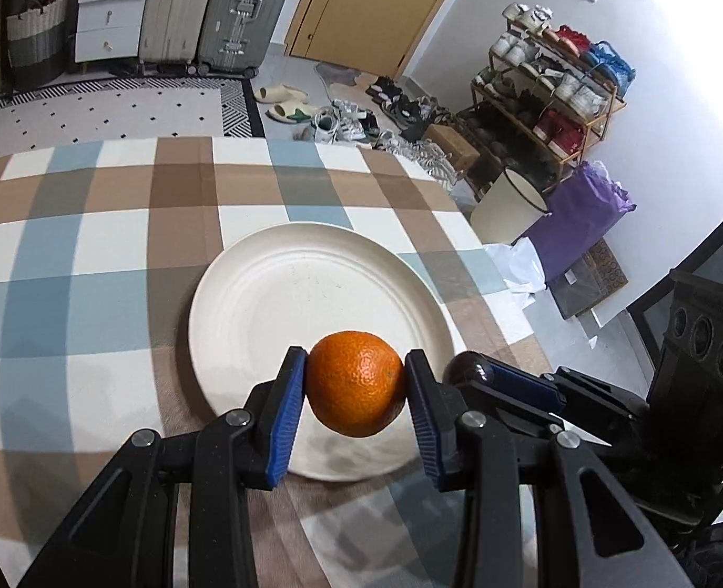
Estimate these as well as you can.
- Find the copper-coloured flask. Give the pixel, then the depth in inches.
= not in frame
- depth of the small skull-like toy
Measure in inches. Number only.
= not in frame
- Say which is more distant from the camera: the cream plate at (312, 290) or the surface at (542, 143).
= surface at (542, 143)
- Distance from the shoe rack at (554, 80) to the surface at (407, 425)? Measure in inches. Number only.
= 57.4
